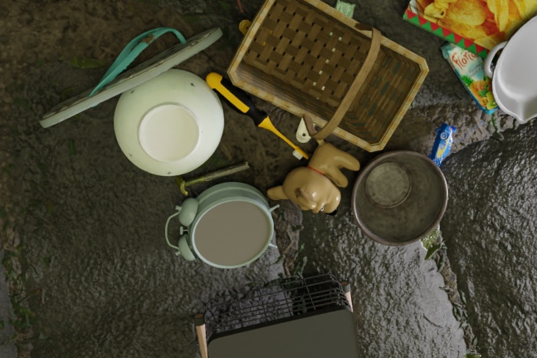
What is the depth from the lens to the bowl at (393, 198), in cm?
113.4
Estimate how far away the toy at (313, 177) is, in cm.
109.5
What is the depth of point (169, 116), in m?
1.014
